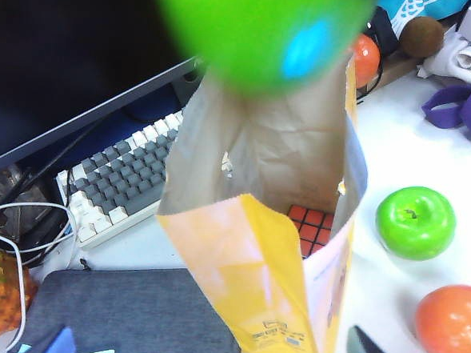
(1) lateral delta fingertips to the yellow paper bag located at <261, 272>
Answer in inches.
Solution: 0.8 inches right
(2) Tell me how much farther the gripper must advance to line up with the red cube located at <313, 227>. Answer in inches.
Solution: 10.5 inches
(3) I need to center on the red cube located at <313, 227>. Shift left or right?
Solution: right
(4) How far forward of the tool tip is the yellow paper bag located at <261, 272>, along the tool axis in inches?
Solution: 3.9 inches
